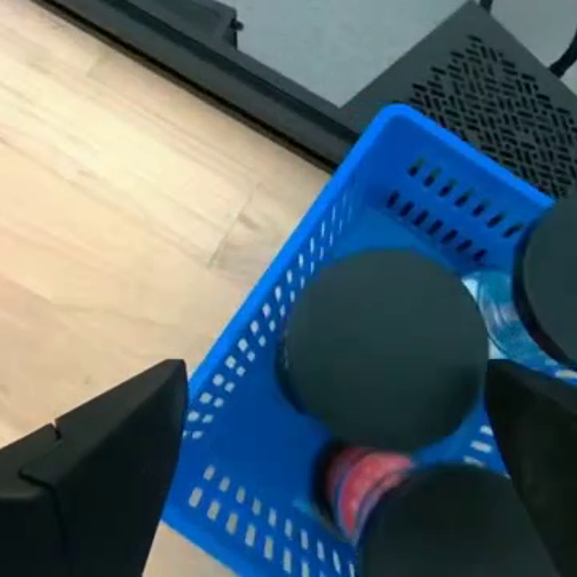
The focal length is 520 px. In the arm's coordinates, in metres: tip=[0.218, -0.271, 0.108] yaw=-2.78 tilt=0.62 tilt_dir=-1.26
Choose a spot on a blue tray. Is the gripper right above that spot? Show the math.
Blue tray: pixel (419, 194)
Going straight down, the gripper lands at: (330, 382)
Gap right in the image ~ 0.046 m
Gap up in the image ~ 0.078 m
Image right, in the arm's axes = (cos(yaw), sin(yaw)) = (cos(-2.78), sin(-2.78)) = (-0.935, -0.354)
Image up, in the arm's axes = (-sin(yaw), cos(yaw)) = (0.354, -0.935)
Move = gap right * image right + gap up * image up = 0.046 * (-0.935, -0.354) + 0.078 * (0.354, -0.935) = (-0.015, -0.089) m
New position = tip + move = (0.218, -0.271) + (-0.015, -0.089) = (0.203, -0.360) m
Length of the move = sqrt((-0.015)**2 + (-0.089)**2) = 0.090 m
Lined up (within 0.02 m)? 0.090 >= 0.02, so no
